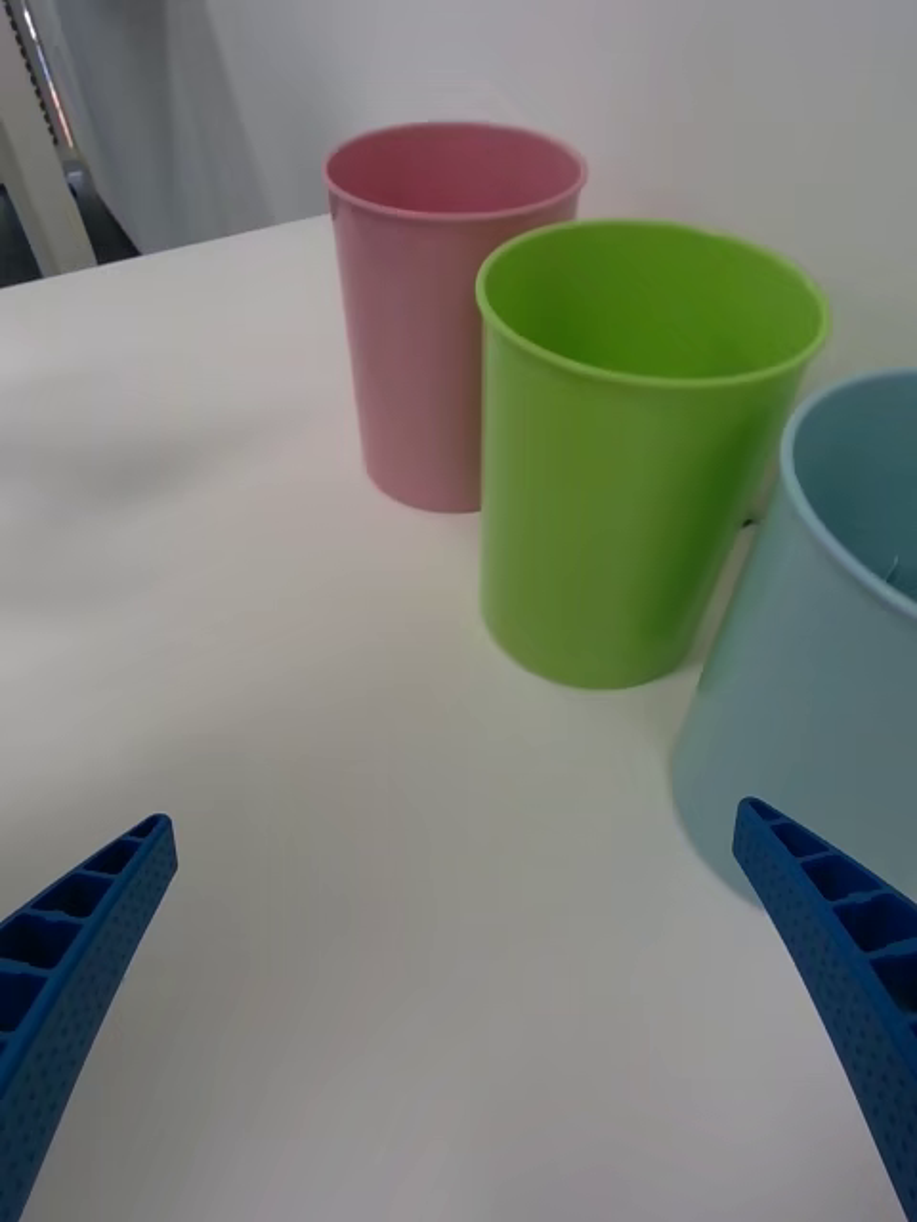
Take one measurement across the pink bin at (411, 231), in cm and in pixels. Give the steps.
Real size ≈ 24.0 cm
Opposite edges: (363, 455), (472, 123)
Size in the image = √((472 − 363)² + (455 − 123)²) = 349 px
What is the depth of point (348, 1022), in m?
0.349
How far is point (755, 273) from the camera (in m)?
0.386
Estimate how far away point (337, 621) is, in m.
0.510
